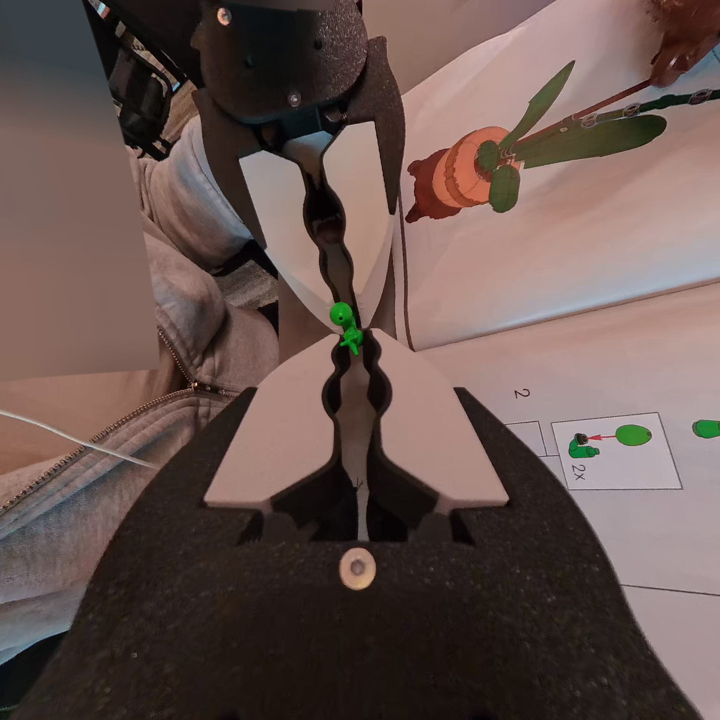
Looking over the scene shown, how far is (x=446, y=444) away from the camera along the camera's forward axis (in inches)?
2.98

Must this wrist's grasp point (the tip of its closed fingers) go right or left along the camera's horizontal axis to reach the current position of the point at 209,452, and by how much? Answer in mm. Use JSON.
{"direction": "left", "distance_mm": 35}

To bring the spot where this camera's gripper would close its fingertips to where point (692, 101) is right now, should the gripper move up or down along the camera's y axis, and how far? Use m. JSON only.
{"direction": "up", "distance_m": 0.099}

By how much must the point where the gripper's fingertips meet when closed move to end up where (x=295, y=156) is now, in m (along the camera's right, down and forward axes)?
(-0.032, -0.094, 0.012)

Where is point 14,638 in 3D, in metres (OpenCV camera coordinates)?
(-0.194, 0.157, 0.170)

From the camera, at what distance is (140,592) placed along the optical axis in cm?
5.0

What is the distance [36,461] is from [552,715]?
0.773ft

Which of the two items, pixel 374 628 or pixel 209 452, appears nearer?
pixel 374 628

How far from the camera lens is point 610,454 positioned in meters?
0.11

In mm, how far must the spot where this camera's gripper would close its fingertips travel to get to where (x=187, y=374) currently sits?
163

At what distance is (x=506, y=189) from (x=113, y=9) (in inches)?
38.66

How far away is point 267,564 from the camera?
0.05m

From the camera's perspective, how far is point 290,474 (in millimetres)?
68

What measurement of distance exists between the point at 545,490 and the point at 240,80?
18.6 cm

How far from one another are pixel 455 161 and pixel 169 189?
25.7 cm

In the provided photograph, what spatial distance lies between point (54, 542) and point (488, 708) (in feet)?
0.74

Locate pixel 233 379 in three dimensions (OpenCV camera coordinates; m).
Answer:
(-0.114, 0.018, 0.273)

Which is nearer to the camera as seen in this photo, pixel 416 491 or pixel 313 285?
pixel 416 491

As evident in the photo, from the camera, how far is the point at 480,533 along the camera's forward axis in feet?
0.19

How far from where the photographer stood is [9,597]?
0.16 metres

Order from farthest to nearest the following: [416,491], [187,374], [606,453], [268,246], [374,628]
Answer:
[187,374], [268,246], [606,453], [416,491], [374,628]

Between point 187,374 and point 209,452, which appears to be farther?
point 187,374

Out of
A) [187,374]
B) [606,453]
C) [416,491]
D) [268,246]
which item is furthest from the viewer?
[187,374]

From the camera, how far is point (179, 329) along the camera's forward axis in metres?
0.23

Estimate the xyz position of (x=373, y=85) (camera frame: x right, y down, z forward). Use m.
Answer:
(0.006, -0.120, 0.132)

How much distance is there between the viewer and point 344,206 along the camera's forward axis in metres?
0.14
